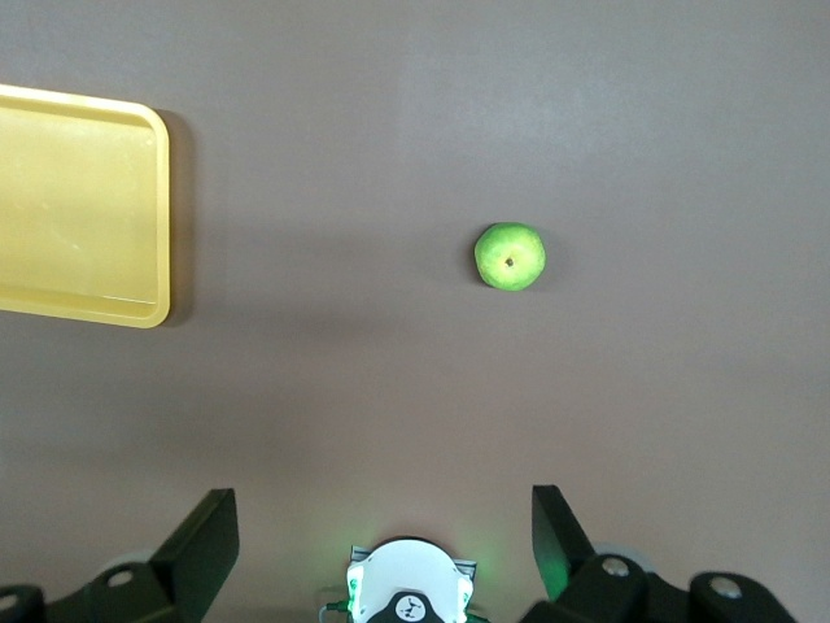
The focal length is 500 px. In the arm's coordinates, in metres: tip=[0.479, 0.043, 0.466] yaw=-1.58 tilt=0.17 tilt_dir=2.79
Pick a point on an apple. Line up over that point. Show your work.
Apple: pixel (509, 256)
Going straight down, the gripper lands at: (427, 258)
Gap right in the picture ~ 0.092 m
Gap up in the picture ~ 0.014 m
Picture right, in the arm's axes = (cos(yaw), sin(yaw)) = (cos(-1.58), sin(-1.58)) = (-0.009, -1.000)
Picture up, in the arm's axes = (-sin(yaw), cos(yaw)) = (1.000, -0.009)
Move = gap right * picture right + gap up * picture up = 0.092 * (-0.009, -1.000) + 0.014 * (1.000, -0.009) = (0.013, -0.092) m
Target = tip + move = (0.479, 0.043) + (0.013, -0.092) = (0.492, -0.049) m
Distance to move = sqrt(0.013**2 + (-0.092)**2) = 0.093 m
Lined up to begin with (within 0.02 m)? 0.093 >= 0.02, so no
